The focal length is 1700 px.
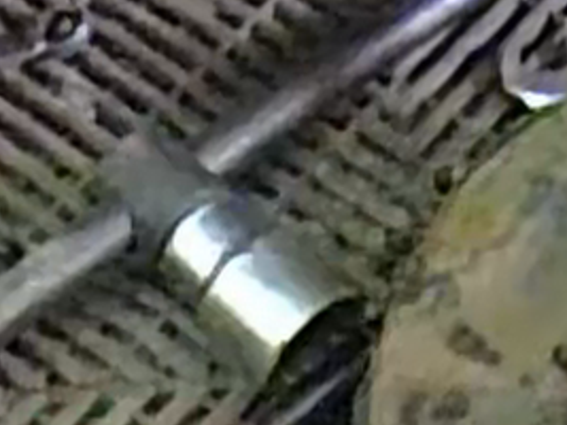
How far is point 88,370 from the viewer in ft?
1.839

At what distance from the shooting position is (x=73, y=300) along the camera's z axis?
580mm

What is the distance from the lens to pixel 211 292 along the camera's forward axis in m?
0.533

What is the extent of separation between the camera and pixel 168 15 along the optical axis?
0.639 m

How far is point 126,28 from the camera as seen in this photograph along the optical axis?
0.633 meters

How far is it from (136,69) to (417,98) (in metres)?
0.101

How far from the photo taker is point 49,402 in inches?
21.75

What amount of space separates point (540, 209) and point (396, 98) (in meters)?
0.124

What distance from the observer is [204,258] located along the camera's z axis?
53.8cm

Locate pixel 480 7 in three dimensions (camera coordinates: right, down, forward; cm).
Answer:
(6.9, -7.2, 61.3)

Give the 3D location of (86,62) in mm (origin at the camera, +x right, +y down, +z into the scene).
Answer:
(-72, -55, 625)

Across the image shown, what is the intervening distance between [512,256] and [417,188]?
0.104 metres

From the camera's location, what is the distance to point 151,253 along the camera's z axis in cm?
55.1

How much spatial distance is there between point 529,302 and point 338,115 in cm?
14.8

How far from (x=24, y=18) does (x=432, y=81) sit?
0.153m

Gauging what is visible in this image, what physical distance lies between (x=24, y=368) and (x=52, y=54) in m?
0.129

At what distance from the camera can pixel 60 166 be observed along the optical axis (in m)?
0.605

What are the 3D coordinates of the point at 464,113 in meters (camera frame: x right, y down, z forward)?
(0.063, -0.035, 0.613)
